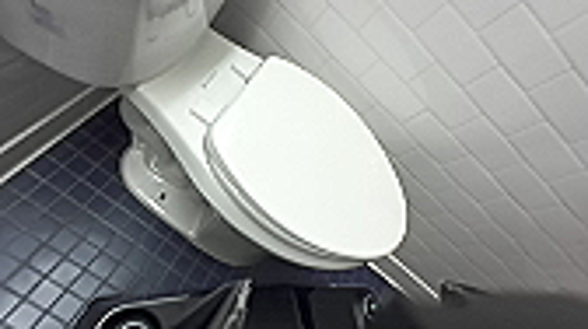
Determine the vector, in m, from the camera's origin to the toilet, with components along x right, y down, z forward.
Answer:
(-0.051, -0.010, 0.502)
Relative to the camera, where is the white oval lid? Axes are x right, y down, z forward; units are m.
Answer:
(0.005, -0.049, 0.561)
